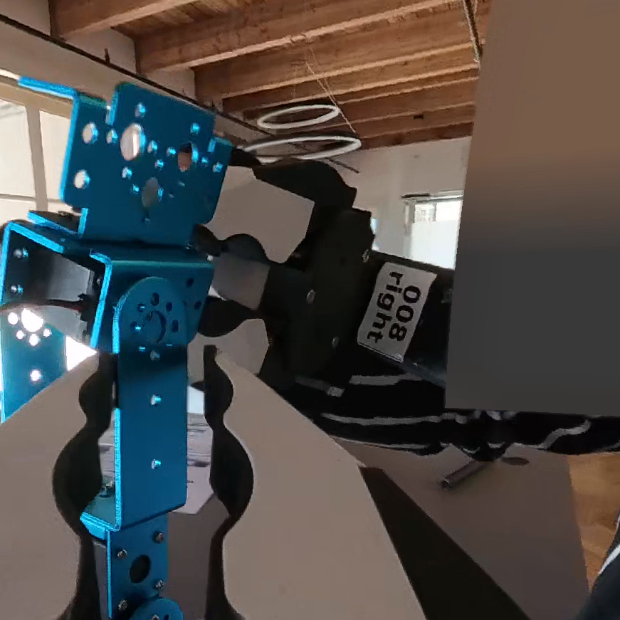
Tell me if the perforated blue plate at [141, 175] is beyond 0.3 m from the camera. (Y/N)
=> N
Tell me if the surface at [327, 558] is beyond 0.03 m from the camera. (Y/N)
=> Y
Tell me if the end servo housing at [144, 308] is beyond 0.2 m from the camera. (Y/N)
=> N
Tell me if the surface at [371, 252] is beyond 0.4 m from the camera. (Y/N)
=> N
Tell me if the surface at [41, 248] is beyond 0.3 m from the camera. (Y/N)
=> N
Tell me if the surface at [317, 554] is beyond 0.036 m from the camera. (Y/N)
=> Y
